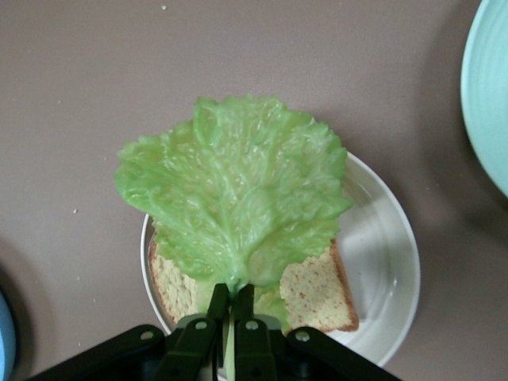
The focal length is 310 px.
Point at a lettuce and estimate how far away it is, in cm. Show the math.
Pixel: (239, 186)
Edge pixels: (143, 136), (327, 246)
Size in pixels = sqrt((327 - 143)^2 + (246 - 136)^2) = 214 px
Actual size ≈ 10.6 cm
Distance = focal length * actual size / size in pixels = 310 * 10.6 / 214 = 15.4 cm
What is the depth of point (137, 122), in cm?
25.7
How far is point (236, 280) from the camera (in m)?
0.14
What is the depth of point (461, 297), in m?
0.21
